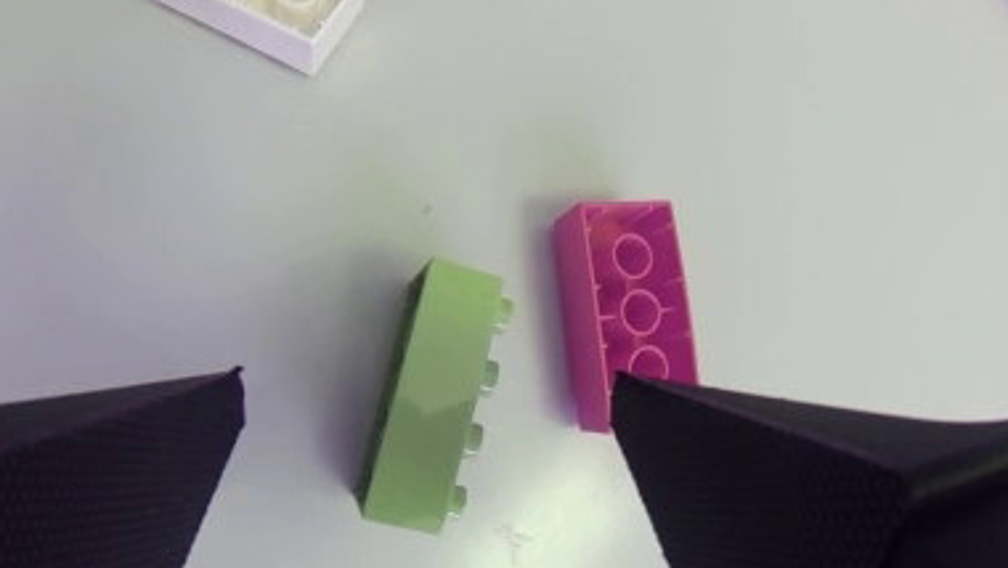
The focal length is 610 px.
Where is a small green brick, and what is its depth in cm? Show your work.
Location: (425, 436)
Edges: (404, 525), (470, 268)
Apparent span = √((470 − 404)² + (525 − 268)²) = 265 px
True span ≈ 6.2 cm
Distance from the camera = focal length × true span / apparent span = 610 × 6.2 / 265 = 14.3 cm
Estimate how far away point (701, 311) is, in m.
0.19
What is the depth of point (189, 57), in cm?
17.5
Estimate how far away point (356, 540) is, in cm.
14.8
